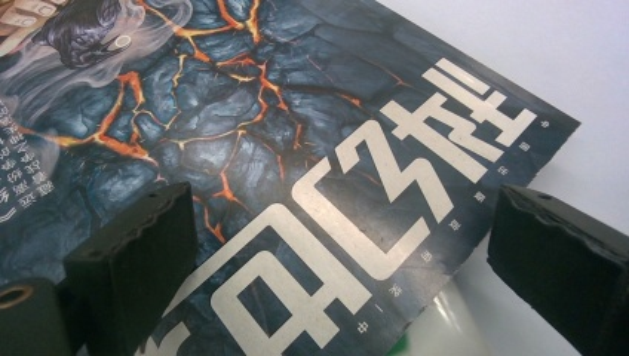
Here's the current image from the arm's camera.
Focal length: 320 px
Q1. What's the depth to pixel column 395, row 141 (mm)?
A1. 98 millimetres

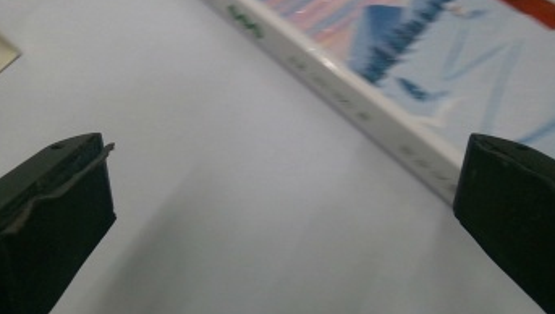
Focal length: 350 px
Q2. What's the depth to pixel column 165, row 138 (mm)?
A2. 130 millimetres

